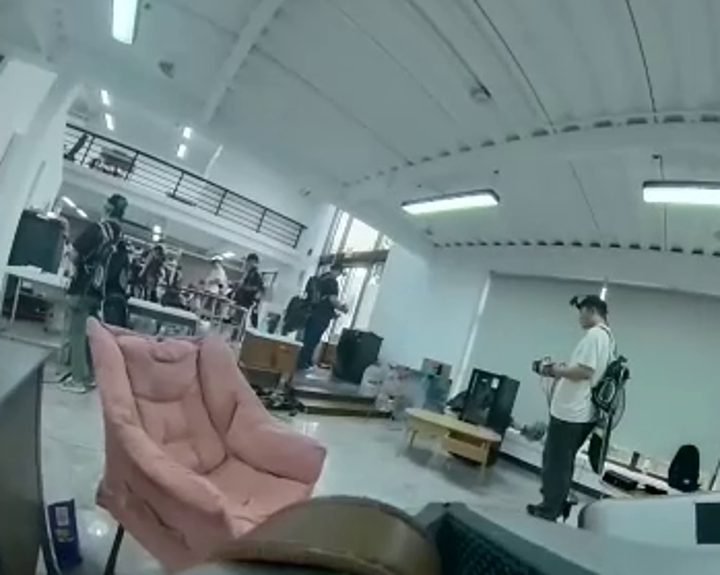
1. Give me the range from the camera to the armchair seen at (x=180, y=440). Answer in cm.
The armchair seen at (x=180, y=440) sits about 98.1 cm away.
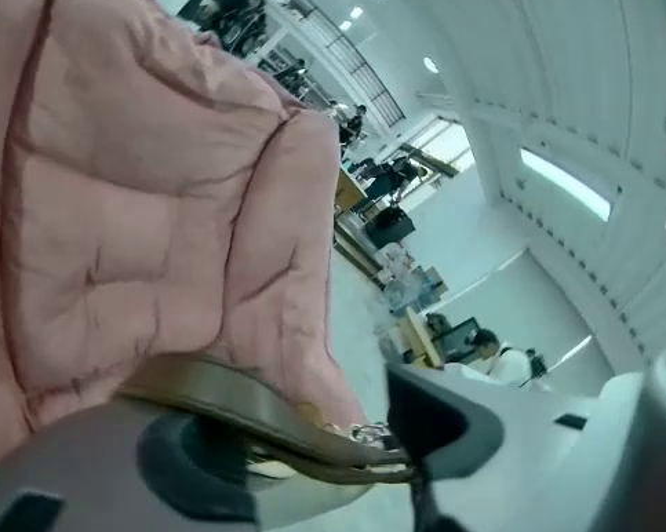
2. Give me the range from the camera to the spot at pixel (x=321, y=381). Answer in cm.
The spot at pixel (x=321, y=381) sits about 33.8 cm away.
